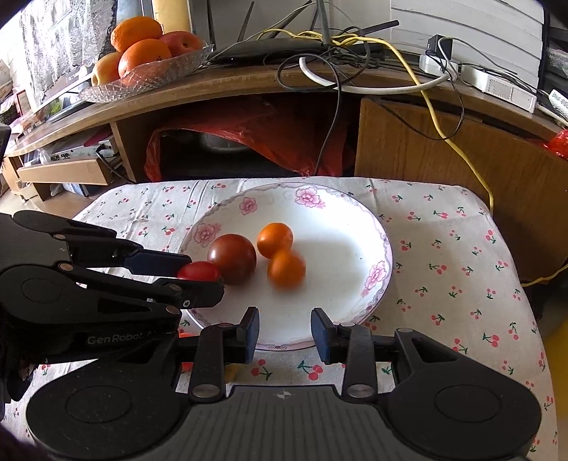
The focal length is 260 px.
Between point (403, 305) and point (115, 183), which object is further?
point (115, 183)

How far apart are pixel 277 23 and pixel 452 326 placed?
0.610 metres

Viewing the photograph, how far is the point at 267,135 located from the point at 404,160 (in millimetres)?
206

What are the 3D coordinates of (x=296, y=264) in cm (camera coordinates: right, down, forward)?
(0.8, 1.1, 21.0)

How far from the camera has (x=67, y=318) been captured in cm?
6.6

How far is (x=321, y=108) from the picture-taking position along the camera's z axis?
45.4 centimetres

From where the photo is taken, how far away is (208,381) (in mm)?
59

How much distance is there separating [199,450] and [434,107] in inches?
13.84

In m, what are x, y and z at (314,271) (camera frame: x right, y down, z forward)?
(0.025, 0.019, 0.231)

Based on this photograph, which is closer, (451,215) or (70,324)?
(70,324)

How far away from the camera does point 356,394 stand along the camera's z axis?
2.11 inches

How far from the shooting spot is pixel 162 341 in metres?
0.081

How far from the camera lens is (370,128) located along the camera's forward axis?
0.942 ft

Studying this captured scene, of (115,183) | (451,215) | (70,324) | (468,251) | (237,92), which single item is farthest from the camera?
(115,183)

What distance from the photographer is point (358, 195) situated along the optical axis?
28.9 centimetres

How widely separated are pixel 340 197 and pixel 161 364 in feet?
0.754

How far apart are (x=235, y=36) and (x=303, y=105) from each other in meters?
0.274

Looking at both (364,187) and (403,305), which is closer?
(403,305)

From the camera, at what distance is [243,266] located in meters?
0.207

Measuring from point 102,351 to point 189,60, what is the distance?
0.387 meters

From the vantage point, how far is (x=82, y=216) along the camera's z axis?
323 mm

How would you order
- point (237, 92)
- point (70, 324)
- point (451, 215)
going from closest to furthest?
point (70, 324) → point (451, 215) → point (237, 92)

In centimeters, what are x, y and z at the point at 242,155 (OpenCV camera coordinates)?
(-7.7, -16.6, 44.0)
